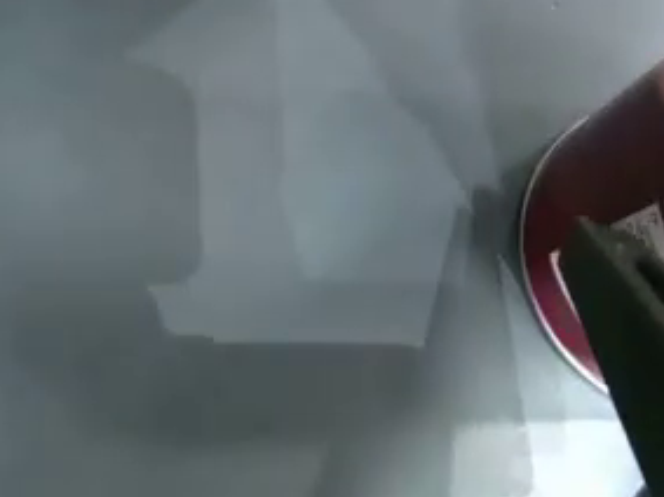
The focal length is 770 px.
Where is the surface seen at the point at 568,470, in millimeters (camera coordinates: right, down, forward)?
(45, 44, 157)

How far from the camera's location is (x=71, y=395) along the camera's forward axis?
0.147 metres

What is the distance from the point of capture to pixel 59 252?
0.506 feet

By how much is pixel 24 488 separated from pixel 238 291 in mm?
58

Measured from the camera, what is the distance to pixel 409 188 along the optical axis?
0.169 m

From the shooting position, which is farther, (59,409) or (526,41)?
(526,41)

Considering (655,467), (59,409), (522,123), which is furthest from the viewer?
(522,123)

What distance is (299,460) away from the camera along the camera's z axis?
0.150m

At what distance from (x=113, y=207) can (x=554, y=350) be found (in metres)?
0.095

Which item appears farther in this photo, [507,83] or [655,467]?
[507,83]

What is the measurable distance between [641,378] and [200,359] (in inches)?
3.12

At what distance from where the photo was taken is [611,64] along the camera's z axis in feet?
0.602

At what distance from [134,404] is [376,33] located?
0.098 metres

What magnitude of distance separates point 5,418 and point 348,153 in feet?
0.297

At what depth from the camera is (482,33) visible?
0.182m

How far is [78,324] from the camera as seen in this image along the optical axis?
0.495 feet

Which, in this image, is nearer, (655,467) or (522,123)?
(655,467)

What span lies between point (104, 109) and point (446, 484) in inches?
4.16

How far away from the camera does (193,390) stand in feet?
0.494

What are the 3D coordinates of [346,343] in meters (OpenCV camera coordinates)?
(0.002, 0.019, 0.158)

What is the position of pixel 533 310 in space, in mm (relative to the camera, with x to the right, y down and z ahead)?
(40, 13, 165)

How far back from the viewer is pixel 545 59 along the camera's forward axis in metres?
0.182

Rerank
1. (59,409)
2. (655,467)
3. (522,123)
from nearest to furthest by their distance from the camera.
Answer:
(655,467) → (59,409) → (522,123)
